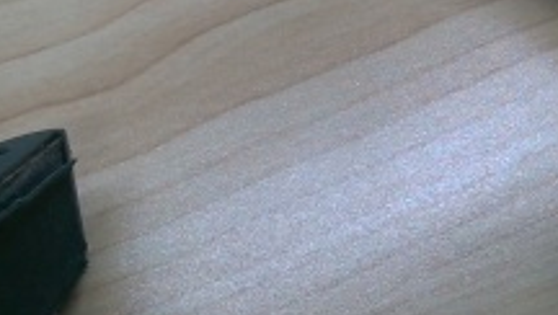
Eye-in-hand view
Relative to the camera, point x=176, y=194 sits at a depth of 4 inches.
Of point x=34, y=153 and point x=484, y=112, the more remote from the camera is point x=484, y=112.
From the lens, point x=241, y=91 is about 4 inches away.
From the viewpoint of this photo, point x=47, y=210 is 3 inches away.
